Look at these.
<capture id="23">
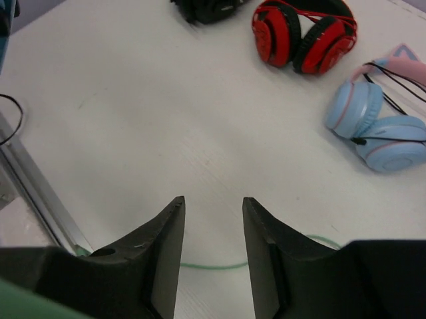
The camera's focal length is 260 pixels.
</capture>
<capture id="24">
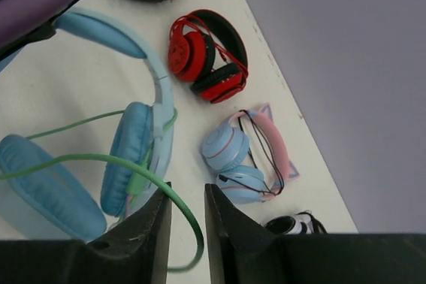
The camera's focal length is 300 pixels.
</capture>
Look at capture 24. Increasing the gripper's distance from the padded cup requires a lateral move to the right.
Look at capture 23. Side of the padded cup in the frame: right.
